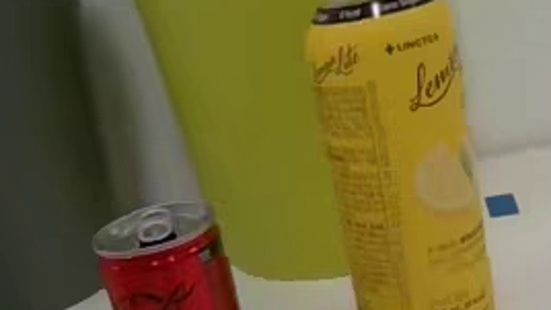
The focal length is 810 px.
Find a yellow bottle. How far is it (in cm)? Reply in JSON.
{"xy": [385, 66], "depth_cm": 31.6}
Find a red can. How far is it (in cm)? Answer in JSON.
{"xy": [173, 294], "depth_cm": 31.7}
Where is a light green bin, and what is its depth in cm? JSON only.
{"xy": [229, 3], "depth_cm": 42.6}
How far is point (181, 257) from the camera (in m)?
0.314
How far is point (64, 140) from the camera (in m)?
0.534
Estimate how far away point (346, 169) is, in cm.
34.7
